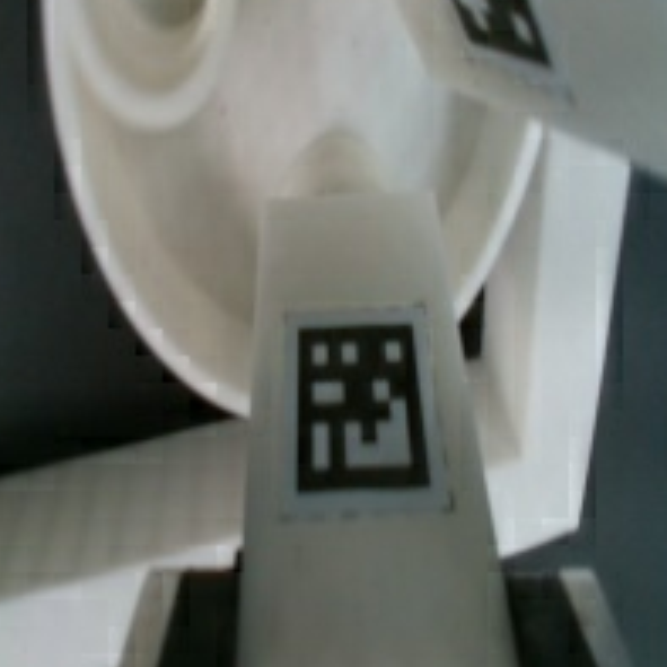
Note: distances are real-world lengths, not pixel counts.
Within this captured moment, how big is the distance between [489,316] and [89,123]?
110 millimetres

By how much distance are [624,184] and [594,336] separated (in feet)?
0.08

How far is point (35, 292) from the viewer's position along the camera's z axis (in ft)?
0.47

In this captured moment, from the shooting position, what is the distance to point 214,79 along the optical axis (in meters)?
0.12

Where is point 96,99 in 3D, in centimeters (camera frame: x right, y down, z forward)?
(-5.1, -2.8, 11.5)

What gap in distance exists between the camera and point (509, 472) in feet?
0.48

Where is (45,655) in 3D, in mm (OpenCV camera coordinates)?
(-75, 47, 140)

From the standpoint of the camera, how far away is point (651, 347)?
0.18m

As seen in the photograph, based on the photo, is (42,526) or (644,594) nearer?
(42,526)

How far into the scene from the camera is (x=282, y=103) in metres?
0.13

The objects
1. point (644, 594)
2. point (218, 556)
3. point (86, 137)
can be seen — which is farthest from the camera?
point (644, 594)

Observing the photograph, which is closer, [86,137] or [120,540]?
[86,137]

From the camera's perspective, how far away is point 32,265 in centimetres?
14.3

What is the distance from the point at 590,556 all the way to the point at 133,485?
0.17 meters

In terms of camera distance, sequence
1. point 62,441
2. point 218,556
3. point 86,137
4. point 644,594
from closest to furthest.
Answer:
point 86,137
point 218,556
point 62,441
point 644,594

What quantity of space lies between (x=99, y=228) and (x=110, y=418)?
53 mm

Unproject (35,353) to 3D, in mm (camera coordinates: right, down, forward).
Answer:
(-83, 3, 150)

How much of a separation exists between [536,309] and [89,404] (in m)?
0.12

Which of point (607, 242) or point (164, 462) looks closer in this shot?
point (607, 242)

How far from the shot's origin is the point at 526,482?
0.15m

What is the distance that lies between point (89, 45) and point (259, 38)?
0.04m

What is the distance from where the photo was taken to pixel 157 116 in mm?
123

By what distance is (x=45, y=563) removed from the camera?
138 mm
